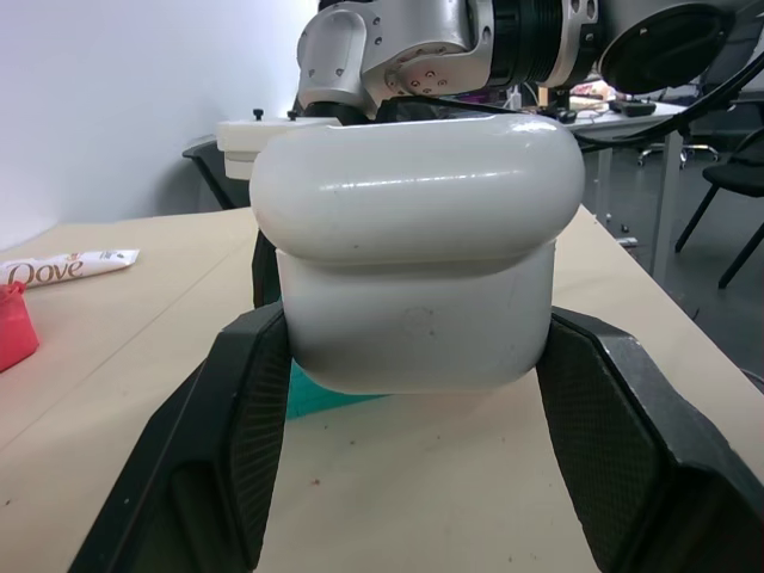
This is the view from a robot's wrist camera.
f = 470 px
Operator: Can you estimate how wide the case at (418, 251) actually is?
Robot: About 0.051 meters, judging by the image.
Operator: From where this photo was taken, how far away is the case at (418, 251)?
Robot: Its depth is about 0.076 meters.
